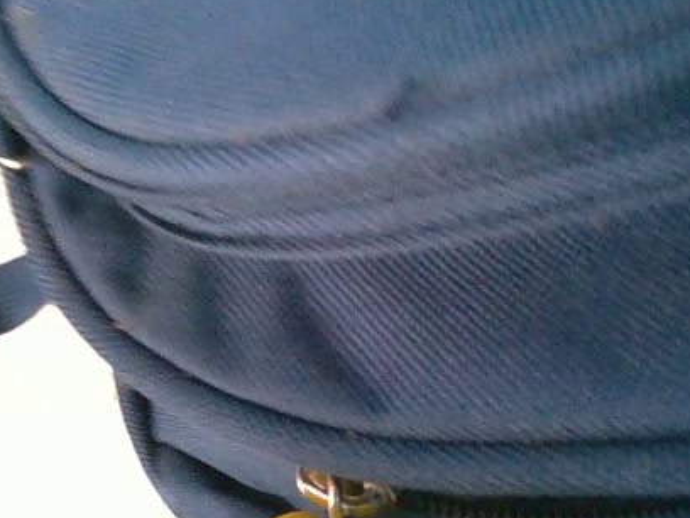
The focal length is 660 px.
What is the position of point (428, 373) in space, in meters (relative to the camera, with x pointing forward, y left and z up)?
(0.078, -0.010, -0.014)

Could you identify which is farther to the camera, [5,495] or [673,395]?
[5,495]

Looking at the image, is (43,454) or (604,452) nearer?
(604,452)

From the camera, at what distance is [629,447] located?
0.235 feet

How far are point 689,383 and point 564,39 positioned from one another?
0.122 ft

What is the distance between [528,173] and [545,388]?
2.4cm

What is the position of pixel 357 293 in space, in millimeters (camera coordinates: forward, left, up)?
(82, -2, -4)

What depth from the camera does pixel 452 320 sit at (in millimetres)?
78

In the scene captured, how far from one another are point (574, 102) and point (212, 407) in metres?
0.059

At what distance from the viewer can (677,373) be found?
69 millimetres

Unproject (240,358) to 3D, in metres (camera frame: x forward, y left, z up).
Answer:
(0.088, 0.014, -0.013)

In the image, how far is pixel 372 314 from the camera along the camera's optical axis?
82 mm

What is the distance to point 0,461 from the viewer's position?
0.715ft

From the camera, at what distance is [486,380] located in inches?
2.97

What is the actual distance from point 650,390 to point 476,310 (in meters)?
0.020

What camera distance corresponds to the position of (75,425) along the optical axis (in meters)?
0.215

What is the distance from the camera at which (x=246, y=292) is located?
0.089 meters

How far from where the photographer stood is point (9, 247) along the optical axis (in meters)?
0.237

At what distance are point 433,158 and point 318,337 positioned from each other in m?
0.027
